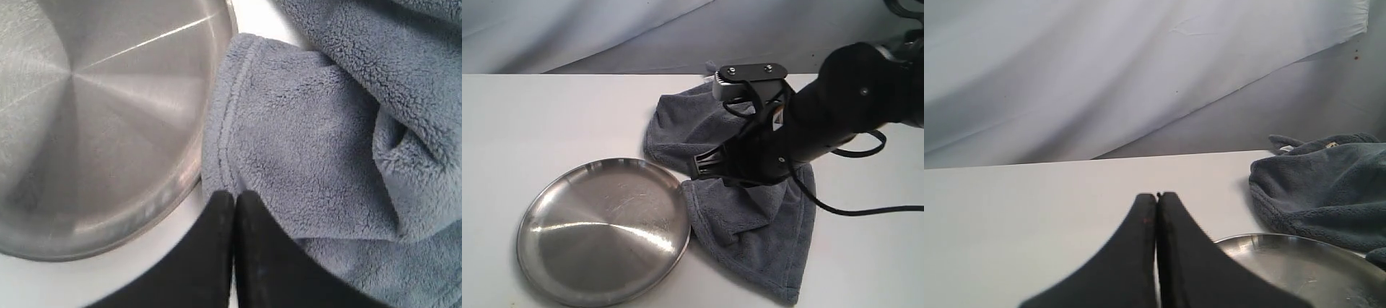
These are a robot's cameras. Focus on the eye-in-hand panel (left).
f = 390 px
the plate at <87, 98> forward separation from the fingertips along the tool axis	0.177 m
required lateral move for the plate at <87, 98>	left
